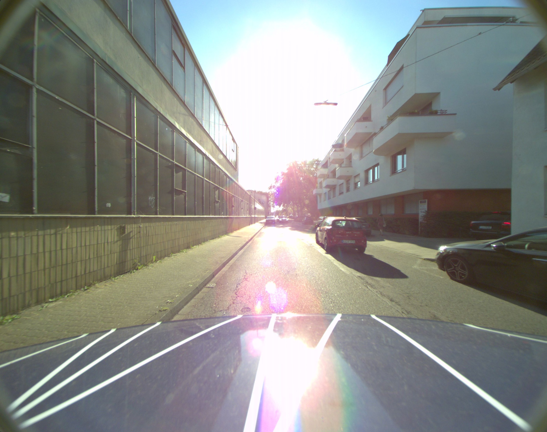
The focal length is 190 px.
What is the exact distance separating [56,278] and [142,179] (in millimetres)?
2959

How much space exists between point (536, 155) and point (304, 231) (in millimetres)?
16893

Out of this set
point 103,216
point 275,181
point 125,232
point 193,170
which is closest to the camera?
point 103,216

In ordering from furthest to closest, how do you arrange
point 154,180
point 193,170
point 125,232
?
point 193,170 → point 154,180 → point 125,232

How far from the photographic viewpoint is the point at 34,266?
9.18 feet

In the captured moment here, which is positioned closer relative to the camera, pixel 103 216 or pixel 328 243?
pixel 103 216

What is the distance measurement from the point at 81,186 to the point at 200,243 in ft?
19.2

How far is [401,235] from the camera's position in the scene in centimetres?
1435

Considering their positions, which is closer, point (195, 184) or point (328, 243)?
point (328, 243)

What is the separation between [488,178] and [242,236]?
16.2 m

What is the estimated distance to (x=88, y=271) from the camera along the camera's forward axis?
11.8ft

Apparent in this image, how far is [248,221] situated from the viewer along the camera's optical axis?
85.4 ft

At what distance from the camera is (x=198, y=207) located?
959 cm

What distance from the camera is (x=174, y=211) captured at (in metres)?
7.00

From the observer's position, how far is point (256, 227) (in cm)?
2502

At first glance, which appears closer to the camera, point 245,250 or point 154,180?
point 154,180

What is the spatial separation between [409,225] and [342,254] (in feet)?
32.1

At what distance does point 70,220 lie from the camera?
3.41 meters

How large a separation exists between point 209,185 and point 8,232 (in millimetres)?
8402

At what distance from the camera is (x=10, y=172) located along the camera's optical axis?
2.64 m

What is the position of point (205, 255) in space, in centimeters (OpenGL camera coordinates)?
(-269, -146, -749)

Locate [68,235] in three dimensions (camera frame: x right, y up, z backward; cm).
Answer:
(-349, -29, -325)

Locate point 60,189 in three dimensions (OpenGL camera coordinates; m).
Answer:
(-3.63, 0.48, -3.25)
